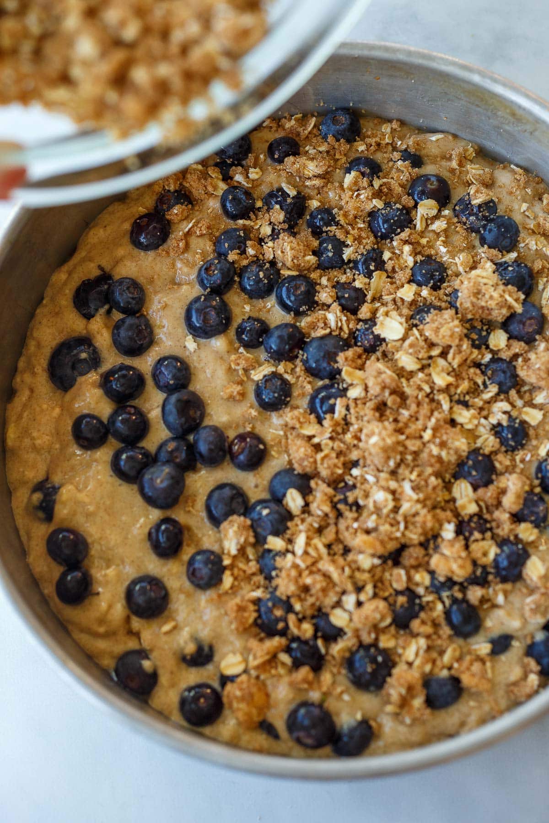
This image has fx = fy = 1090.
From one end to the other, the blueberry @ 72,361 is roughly 0.018 metres.
